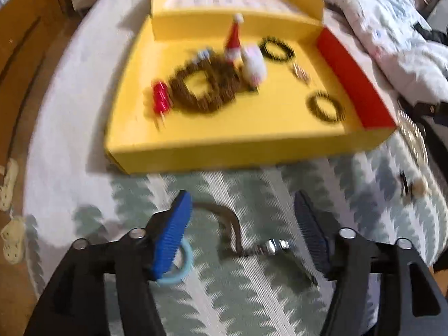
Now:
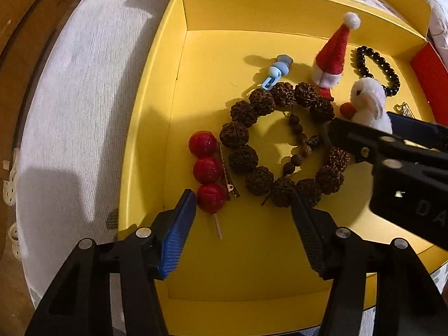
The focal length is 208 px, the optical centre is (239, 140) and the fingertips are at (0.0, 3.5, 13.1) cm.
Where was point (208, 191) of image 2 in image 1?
[160, 104]
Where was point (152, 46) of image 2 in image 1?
[131, 51]
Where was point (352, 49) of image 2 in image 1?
[260, 39]
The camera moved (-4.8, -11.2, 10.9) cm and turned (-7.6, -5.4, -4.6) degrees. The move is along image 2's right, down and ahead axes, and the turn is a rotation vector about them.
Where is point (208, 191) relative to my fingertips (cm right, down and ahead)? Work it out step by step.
Match in image 1: (160, 104)
Lens distortion: small
With the camera's turn undone = (160, 104) rotated by (7.6, 5.4, 4.6) degrees = (184, 71)
Shift in y = 71 - 191 = -120 px
Pixels from centre = 71 - 140 = -69 px
Depth = (focal length × move down - pixels from centre × move ahead) / shift = (208 × (-11.2) - (-69) × 10.9) / (-120) = (-2329.6 - (-752.1)) / (-120) = -1577.5 / (-120) = 13.1 cm
Right of the camera = (x - centre x) × depth / focal length = (208 - 239) × 13.1 / 208 = -2.0 cm
Down from the camera = (y - centre y) × depth / focal length = (191 - 140) × 13.1 / 208 = 3.2 cm
Offset = (right, down, depth) - fingertips = (-2.0, 3.2, 13.1) - (0.0, 3.5, 13.1) = (-2.0, -0.3, 0.0) cm
Between the fingers? yes
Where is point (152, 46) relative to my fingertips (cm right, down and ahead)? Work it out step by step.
Match in image 1: (131, 51)
Lens distortion: too large to triangulate
Depth ≈ 11.8 cm
Right of the camera ≈ -5.7 cm
Down from the camera ≈ -6.2 cm
Offset = (right, down, depth) - fingertips = (-5.7, -6.2, 11.8) - (0.0, 3.5, 13.1) = (-5.7, -9.7, -1.3) cm
Between the fingers? no
